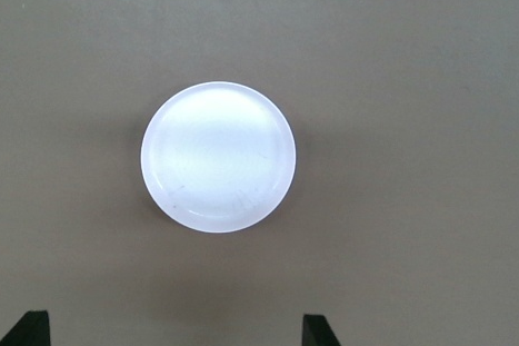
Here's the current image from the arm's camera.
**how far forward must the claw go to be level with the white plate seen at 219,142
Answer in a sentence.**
In the pointing direction, the distance still to close between the jaws and the white plate seen at 219,142 is 35.8 cm.

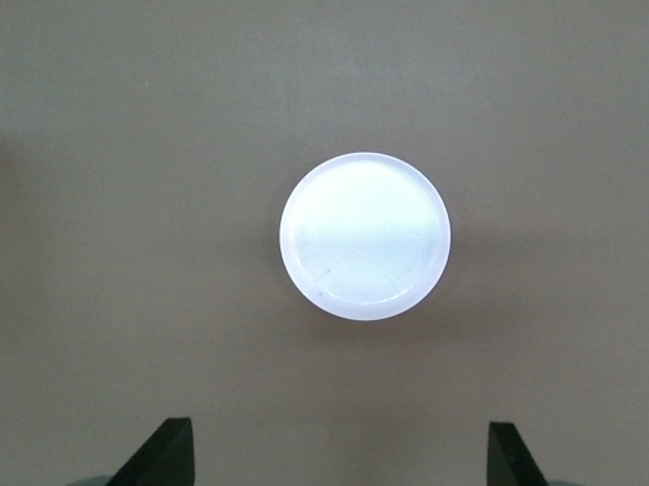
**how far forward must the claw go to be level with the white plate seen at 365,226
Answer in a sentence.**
In the pointing direction, the distance still to close between the jaws and the white plate seen at 365,226 is 39.1 cm.

